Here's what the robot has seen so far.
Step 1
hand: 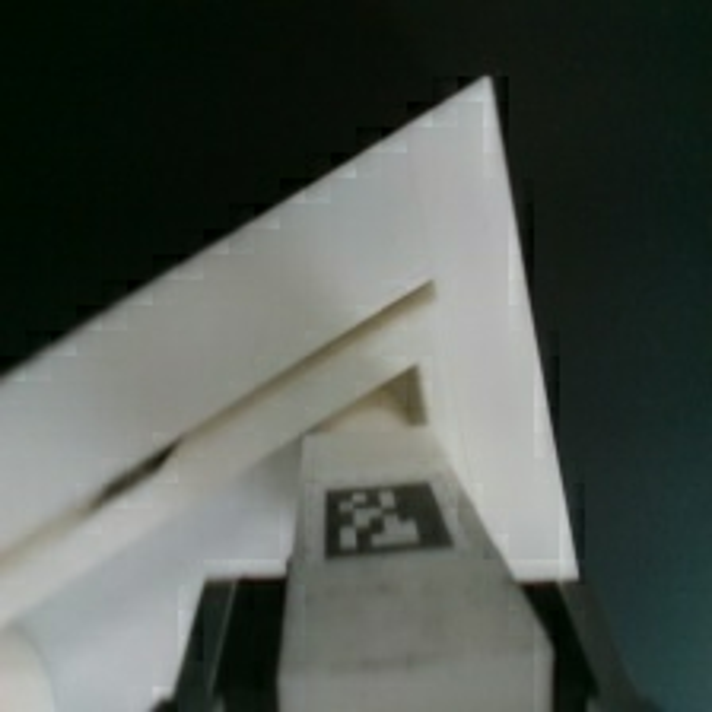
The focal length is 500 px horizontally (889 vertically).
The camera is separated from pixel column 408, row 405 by 4.9 in.
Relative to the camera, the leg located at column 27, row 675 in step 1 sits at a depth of 5.8 in.
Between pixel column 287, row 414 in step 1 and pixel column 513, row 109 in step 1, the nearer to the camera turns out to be pixel column 287, row 414 in step 1.
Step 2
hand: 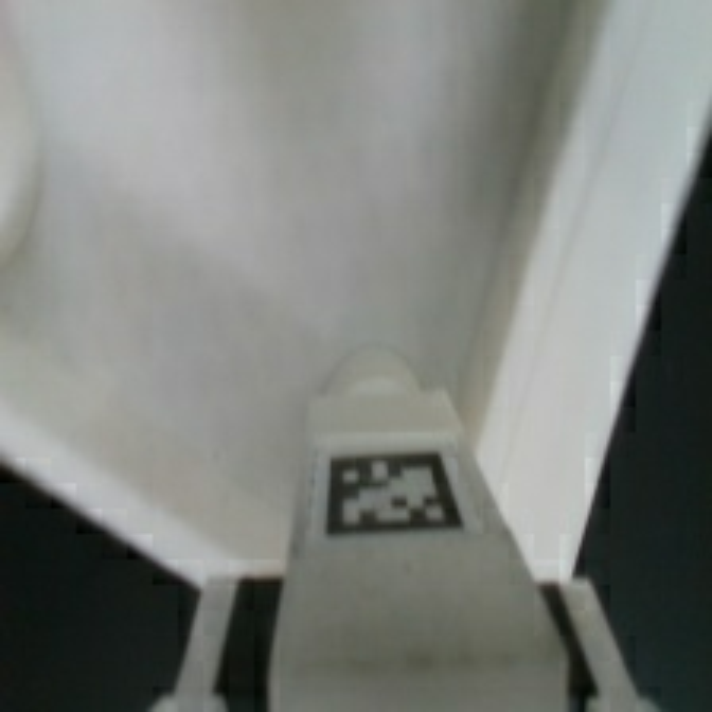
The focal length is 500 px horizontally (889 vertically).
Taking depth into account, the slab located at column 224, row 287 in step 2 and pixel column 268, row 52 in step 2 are 1.5 in apart.
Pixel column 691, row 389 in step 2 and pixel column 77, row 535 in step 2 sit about 6.9 in from each other.
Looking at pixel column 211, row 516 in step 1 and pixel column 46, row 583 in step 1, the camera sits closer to pixel column 46, row 583 in step 1.
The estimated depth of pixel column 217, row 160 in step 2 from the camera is 5.2 in.
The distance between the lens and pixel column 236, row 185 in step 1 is 5.5 in.
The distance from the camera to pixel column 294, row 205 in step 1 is 4.5 in.
